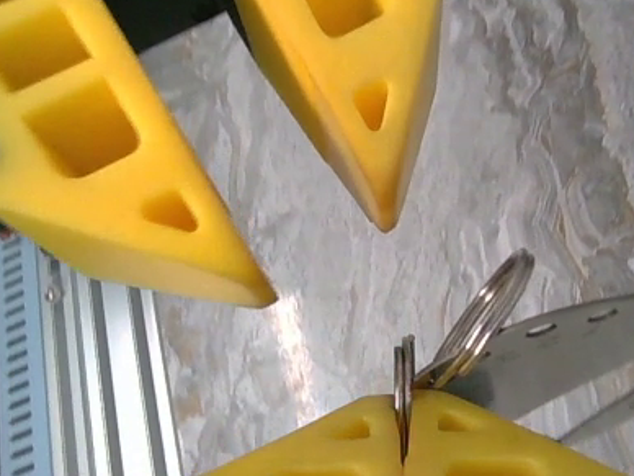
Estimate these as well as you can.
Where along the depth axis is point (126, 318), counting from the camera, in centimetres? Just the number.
45.2
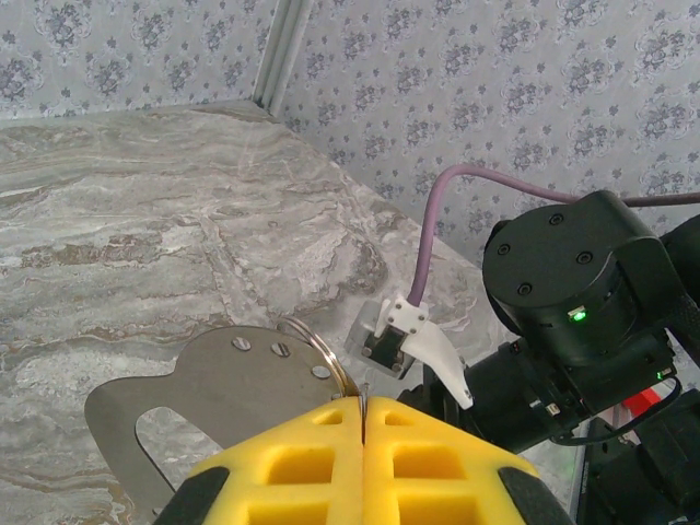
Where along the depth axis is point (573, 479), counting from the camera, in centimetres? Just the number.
43.3
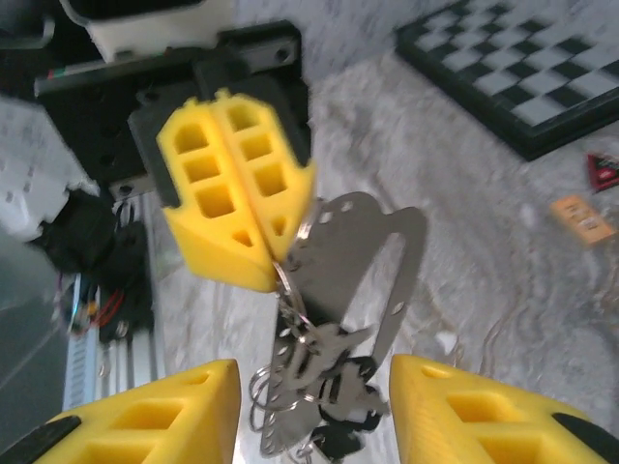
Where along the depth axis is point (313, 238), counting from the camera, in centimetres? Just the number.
11.8
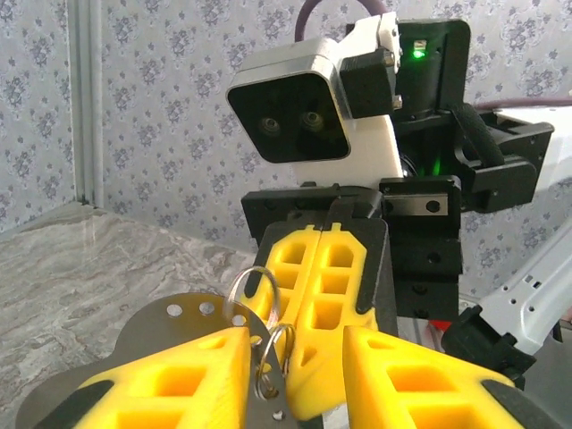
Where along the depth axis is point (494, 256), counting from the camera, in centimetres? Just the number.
70.0
